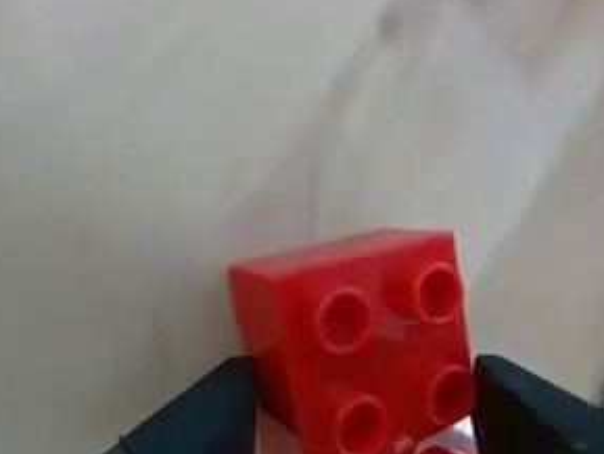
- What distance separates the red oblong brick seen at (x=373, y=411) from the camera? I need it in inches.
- It's roughly 4 in from the lens.
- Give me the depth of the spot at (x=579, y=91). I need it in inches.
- 6 in, roughly.
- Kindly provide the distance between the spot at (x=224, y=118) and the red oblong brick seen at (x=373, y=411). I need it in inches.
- They're about 2 in apart.
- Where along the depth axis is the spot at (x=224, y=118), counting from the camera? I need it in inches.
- About 5 in.
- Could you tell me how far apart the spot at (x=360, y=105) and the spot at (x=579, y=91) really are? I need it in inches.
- About 2 in.
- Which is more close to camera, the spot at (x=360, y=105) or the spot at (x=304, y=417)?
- The spot at (x=304, y=417), I think.
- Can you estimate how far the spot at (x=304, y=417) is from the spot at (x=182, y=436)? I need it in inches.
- roughly 1 in
